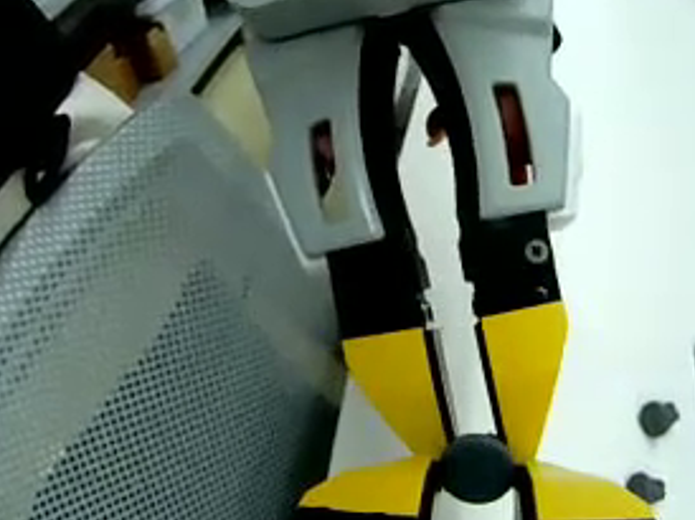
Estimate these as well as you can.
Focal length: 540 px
**Question:** Checking: how far is point (97, 237) from my camera right now?
Options: 13.8 cm | 32.1 cm | 9.0 cm | 21.0 cm
**Answer:** 21.0 cm

**Question:** Give the range difference of point (275, 267) relative to point (143, 214).
Options: 20.8 cm | 5.3 cm | 10.6 cm
**Answer:** 5.3 cm

**Question:** Which is the more faraway one, point (315, 508) or point (163, 54)?
Options: point (163, 54) | point (315, 508)
**Answer:** point (163, 54)

**Question:** please estimate depth for point (112, 69)
Options: 218.3 cm | 69.4 cm | 101.7 cm | 149.0 cm
**Answer:** 149.0 cm

**Question:** Tell me the distance from the viewpoint to point (211, 490).
Options: 34.8 cm | 23.6 cm
**Answer:** 23.6 cm

